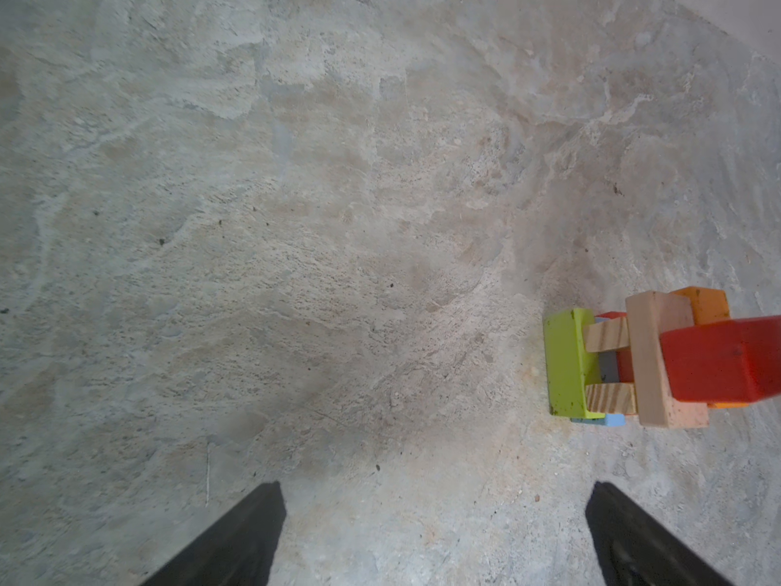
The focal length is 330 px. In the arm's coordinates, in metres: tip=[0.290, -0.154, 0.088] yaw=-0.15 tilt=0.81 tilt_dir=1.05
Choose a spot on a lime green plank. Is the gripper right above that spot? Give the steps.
Lime green plank: pixel (574, 371)
Spot straight below the gripper: (375, 463)
Error right in the image: about 0.111 m
Error up in the image: about 0.044 m
Image right, in the arm's axes = (cos(yaw), sin(yaw)) = (cos(-0.15), sin(-0.15)) = (0.989, -0.149)
Image up, in the arm's axes = (-sin(yaw), cos(yaw)) = (0.149, 0.989)
Move = error right * image right + error up * image up = 0.111 * (0.989, -0.149) + 0.044 * (0.149, 0.989) = (0.116, 0.027) m
Goal = tip + move = (0.290, -0.154) + (0.116, 0.027) = (0.406, -0.127) m
Distance to move = sqrt(0.116^2 + 0.027^2) = 0.119 m
Lined up (within 0.02 m)? 0.119 >= 0.02, so no
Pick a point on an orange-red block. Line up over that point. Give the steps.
Orange-red block: pixel (727, 361)
Spot straight below the gripper: (375, 463)
Error right in the image: about 0.116 m
Error up in the image: about 0.040 m
Image right, in the arm's axes = (cos(yaw), sin(yaw)) = (cos(-0.15), sin(-0.15)) = (0.989, -0.149)
Image up, in the arm's axes = (-sin(yaw), cos(yaw)) = (0.149, 0.989)
Move = error right * image right + error up * image up = 0.116 * (0.989, -0.149) + 0.040 * (0.149, 0.989) = (0.121, 0.022) m
Goal = tip + move = (0.290, -0.154) + (0.121, 0.022) = (0.411, -0.132) m
Distance to move = sqrt(0.121^2 + 0.022^2) = 0.123 m
Lined up to begin with (within 0.02 m)? 0.123 >= 0.02, so no
